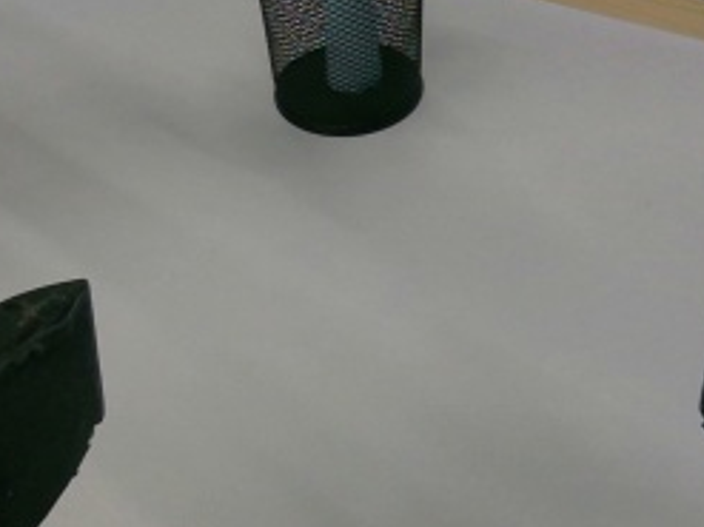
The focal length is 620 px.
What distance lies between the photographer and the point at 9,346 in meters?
0.07

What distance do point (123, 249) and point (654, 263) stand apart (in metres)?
0.23

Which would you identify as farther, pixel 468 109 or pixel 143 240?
pixel 468 109

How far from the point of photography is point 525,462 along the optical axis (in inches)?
8.05

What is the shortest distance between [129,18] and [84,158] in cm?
14.9

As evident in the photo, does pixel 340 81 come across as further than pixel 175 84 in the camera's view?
No

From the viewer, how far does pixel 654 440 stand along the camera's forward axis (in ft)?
0.68

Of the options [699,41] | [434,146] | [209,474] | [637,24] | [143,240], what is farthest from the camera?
[637,24]

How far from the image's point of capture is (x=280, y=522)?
19.7 cm

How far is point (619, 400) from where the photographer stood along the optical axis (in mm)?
217

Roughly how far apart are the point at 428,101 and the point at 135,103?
168 millimetres

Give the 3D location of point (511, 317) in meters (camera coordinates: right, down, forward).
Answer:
(0.062, 0.021, 0.242)

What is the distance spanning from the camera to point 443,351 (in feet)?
0.77

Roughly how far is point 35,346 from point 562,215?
24.6 cm

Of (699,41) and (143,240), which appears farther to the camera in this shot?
(699,41)

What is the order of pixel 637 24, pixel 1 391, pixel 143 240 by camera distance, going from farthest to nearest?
pixel 637 24
pixel 143 240
pixel 1 391

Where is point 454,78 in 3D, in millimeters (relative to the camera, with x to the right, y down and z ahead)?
(58, -105, 350)

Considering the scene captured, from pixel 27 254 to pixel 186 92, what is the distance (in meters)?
0.13

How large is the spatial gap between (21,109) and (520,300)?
0.992 ft

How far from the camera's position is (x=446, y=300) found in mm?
249

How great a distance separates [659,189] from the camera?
282 millimetres

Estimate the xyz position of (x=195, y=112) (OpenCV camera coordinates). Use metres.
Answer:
(-0.088, -0.085, 0.345)

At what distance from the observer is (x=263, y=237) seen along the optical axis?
0.28 metres
